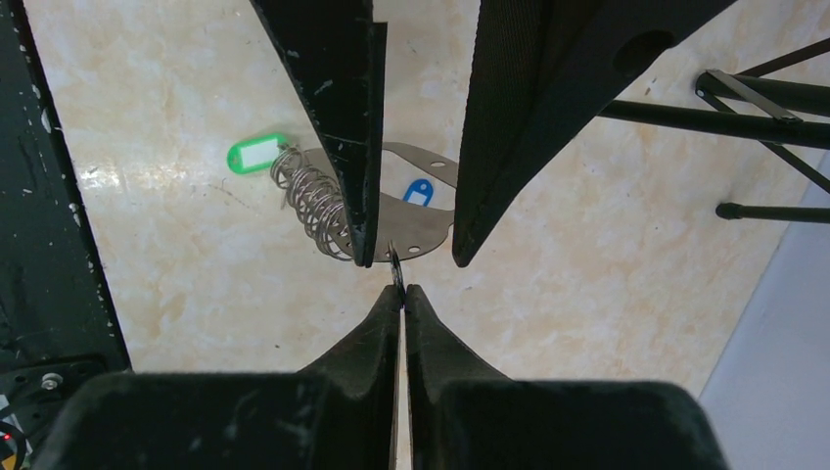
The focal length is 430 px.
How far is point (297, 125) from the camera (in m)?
0.307
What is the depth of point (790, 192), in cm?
47.7
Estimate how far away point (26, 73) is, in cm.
25.2
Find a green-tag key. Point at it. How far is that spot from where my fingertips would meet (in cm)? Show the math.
Where the fingertips would meet: at (403, 296), depth ≈ 14.9 cm
Green-tag key: at (257, 154), depth ≈ 30.9 cm
Forward = object depth - fingertip depth = 30.9 - 14.9 = 16.0 cm
Right of the fingertips ≈ -11.1 cm
Down from the fingertips ≈ -8.2 cm
Straight-line distance = sqrt(forward^2 + right^2 + down^2) = sqrt(16.0^2 + (-11.1)^2 + (-8.2)^2) = 21.1 cm
